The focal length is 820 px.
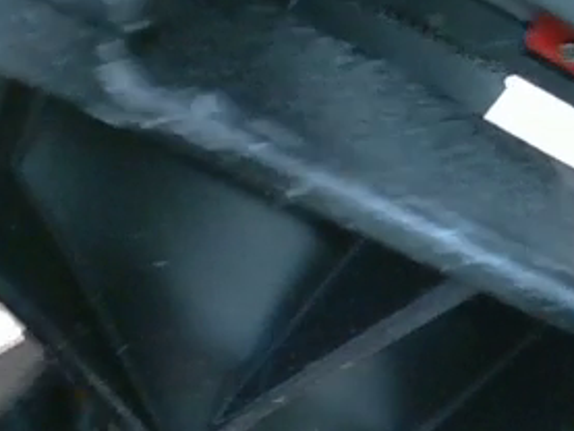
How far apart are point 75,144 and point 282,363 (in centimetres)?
3.1

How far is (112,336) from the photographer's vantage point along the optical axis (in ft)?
0.286

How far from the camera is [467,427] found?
8.5 centimetres

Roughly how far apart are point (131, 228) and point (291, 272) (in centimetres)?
1.7

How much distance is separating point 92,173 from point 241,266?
0.059ft

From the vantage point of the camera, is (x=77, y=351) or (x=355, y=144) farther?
(x=77, y=351)

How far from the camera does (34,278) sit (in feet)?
0.242

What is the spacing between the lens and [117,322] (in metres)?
0.087

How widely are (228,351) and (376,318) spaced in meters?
0.022

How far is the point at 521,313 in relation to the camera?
8.3 centimetres

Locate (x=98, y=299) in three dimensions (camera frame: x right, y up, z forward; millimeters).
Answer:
(-19, -9, 85)

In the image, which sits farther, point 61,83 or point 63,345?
point 63,345

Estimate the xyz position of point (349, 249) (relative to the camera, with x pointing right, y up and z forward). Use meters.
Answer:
(0.006, -0.003, 0.083)

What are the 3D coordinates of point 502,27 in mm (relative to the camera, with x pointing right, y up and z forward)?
(17, 14, 62)

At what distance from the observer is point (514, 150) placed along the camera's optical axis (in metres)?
0.066

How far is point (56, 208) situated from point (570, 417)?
51mm

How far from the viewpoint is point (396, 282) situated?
0.074m

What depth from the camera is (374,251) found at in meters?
0.080

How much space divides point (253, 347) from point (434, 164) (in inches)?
1.56

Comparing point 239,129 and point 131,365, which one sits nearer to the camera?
point 239,129

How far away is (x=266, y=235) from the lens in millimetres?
83
